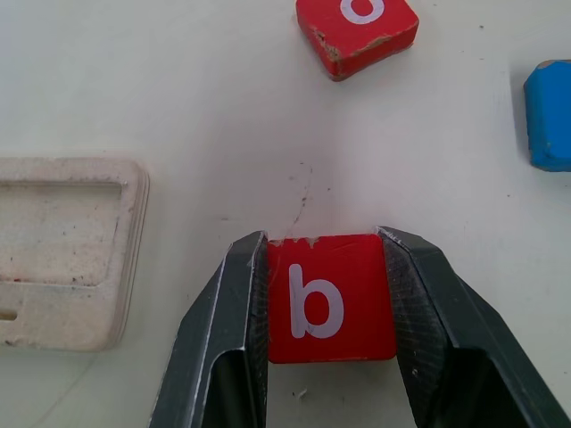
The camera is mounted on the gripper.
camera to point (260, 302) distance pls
Roughly 78 millimetres
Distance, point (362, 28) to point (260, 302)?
Roughly 92 millimetres
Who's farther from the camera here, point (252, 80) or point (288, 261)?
Point (252, 80)
